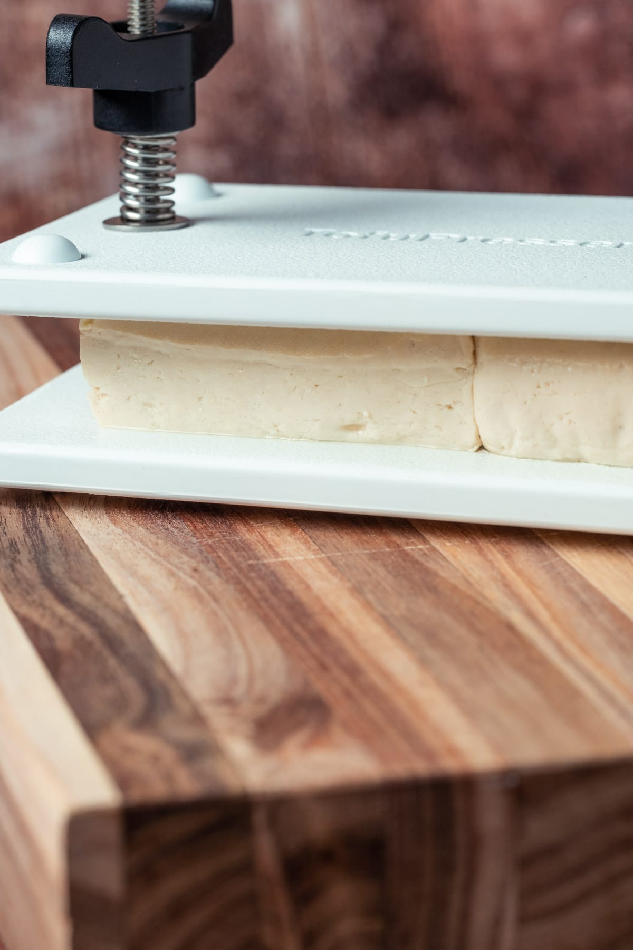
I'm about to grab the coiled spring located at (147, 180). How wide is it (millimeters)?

roughly 12 millimeters

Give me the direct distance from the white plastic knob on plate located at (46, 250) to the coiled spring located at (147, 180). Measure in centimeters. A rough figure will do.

Looks like 5 centimeters.

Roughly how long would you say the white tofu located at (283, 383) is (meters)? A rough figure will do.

Around 0.08 meters, longest side.

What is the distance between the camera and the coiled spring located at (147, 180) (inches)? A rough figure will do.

It's roughly 17 inches from the lens.

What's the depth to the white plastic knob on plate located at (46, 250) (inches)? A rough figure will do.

Looks like 15 inches.

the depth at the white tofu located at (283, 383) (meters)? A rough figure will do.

Close to 0.40 meters.

